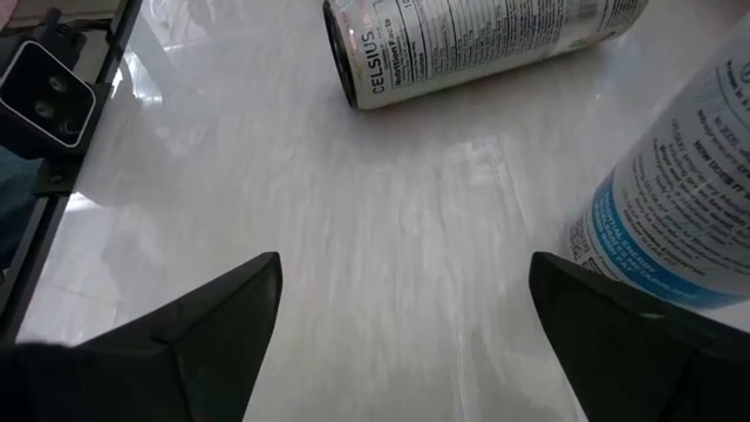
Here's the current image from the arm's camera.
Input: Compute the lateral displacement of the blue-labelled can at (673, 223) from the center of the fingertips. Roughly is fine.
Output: 7 cm right
